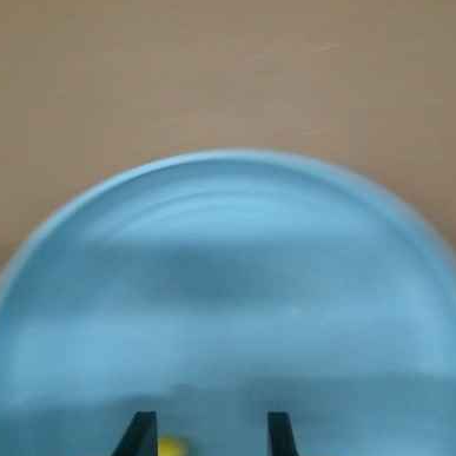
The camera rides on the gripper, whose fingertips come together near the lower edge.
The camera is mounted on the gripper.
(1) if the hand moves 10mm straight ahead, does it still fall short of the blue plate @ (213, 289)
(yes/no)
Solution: yes
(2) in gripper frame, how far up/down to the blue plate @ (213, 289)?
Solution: 50mm up
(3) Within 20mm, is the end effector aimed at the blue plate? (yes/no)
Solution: no
